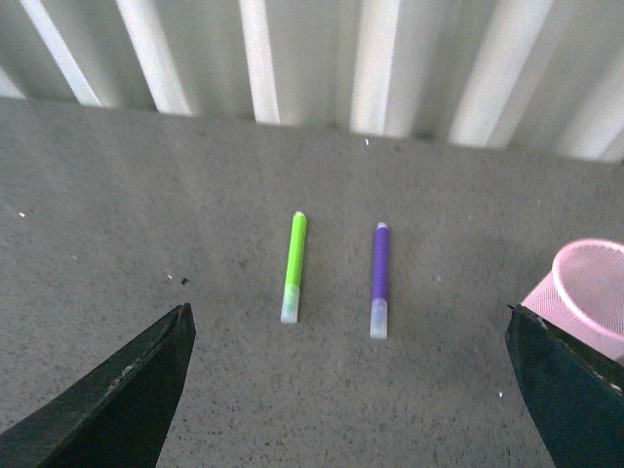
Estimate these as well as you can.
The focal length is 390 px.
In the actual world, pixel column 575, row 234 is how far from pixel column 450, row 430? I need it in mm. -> about 288 mm
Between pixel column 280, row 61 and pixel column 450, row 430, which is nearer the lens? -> pixel column 450, row 430
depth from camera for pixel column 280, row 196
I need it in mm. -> about 487 mm
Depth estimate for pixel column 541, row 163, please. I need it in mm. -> about 534 mm
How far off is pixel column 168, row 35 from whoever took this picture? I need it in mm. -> about 499 mm
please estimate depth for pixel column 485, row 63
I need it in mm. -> about 467 mm
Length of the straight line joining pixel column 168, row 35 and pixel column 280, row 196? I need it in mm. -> about 256 mm
